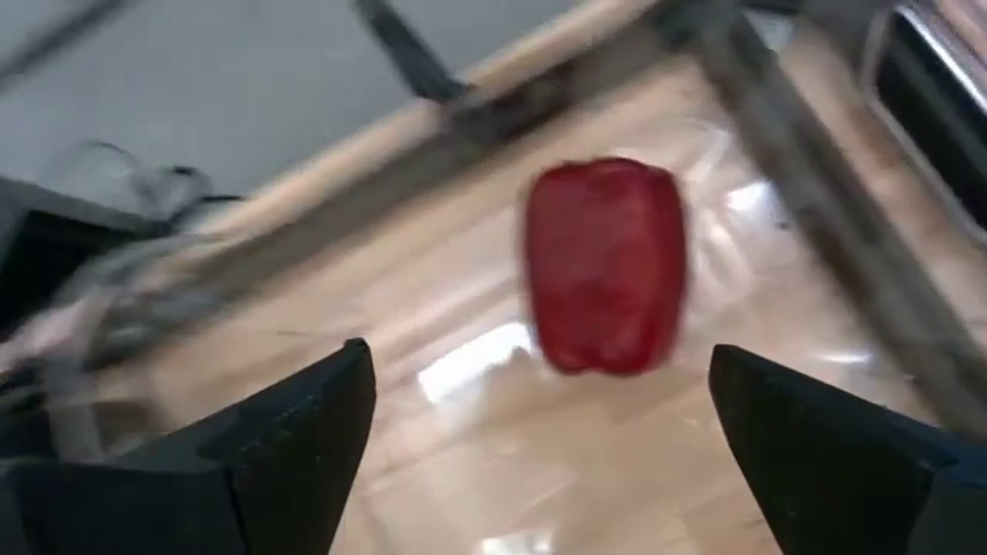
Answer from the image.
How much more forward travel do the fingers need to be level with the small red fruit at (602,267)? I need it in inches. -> 3.1 inches
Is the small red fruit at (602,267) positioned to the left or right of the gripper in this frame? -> Right
